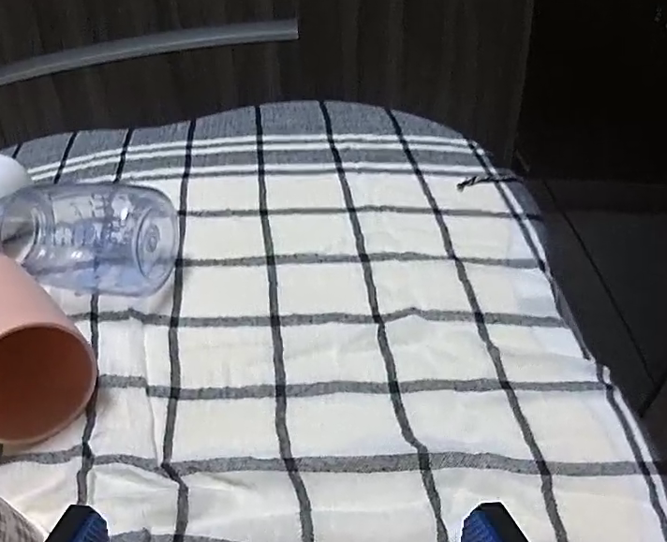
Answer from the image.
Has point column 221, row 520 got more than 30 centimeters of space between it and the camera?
No.
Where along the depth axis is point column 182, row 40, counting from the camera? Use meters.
0.939 meters.
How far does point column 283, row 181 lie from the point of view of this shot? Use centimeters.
44.8 centimeters.
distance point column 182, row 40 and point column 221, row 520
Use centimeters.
89.8 centimeters.
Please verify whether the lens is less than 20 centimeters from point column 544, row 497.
No.
